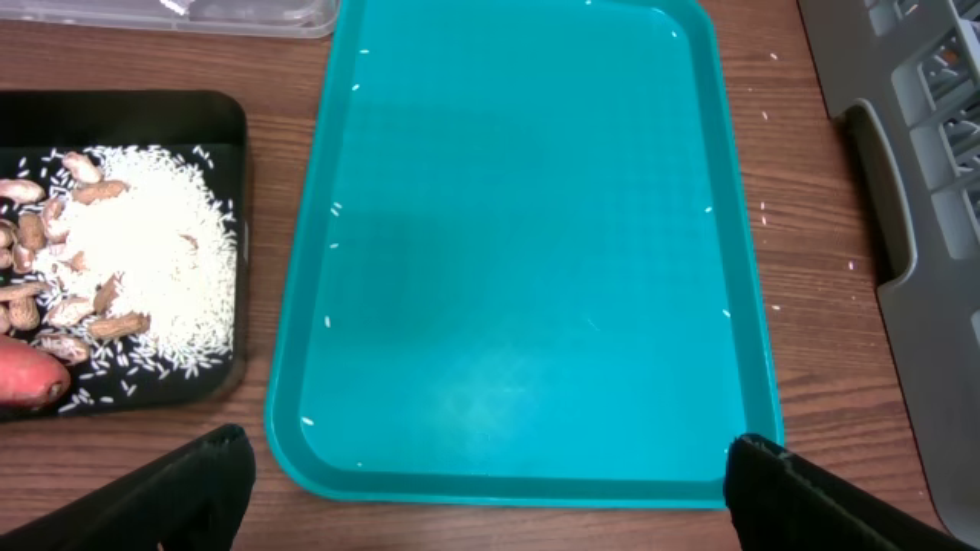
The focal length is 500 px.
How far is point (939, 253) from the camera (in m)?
0.326
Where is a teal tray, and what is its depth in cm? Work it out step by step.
Pixel: (522, 365)
Edge pixels: (293, 254), (752, 254)
Size in pixels = 752 - 293 = 459 px
True size: about 30.5 cm
Depth = focal length * true size / size in pixels = 500 * 30.5 / 459 = 33.2 cm
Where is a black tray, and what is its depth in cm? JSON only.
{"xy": [66, 121], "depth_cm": 29.9}
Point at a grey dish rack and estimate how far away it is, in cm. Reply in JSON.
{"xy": [896, 46], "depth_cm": 37.0}
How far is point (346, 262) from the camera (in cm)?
31.2
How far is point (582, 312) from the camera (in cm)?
32.4
